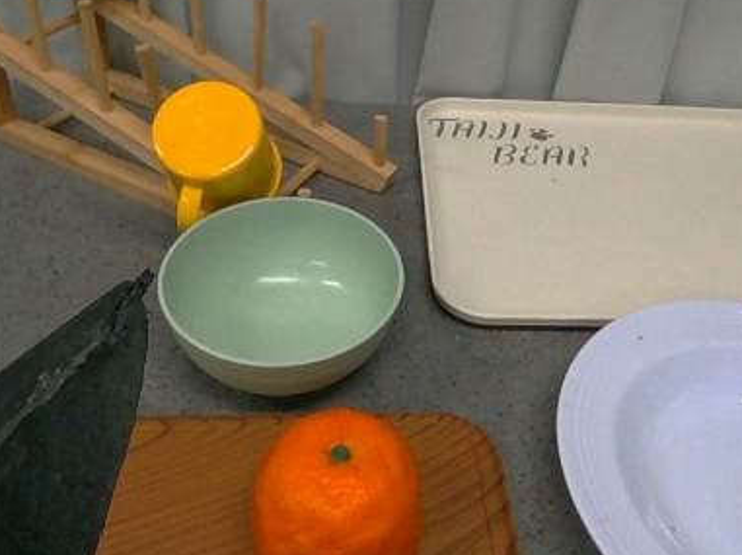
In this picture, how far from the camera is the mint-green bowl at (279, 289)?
19.3 in
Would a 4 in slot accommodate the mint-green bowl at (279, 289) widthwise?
No
